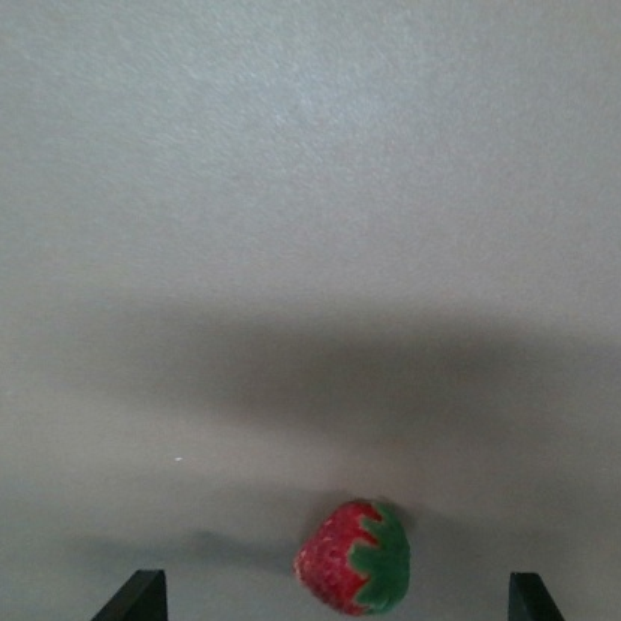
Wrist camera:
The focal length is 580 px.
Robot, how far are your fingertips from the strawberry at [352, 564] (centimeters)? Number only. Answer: 1.6
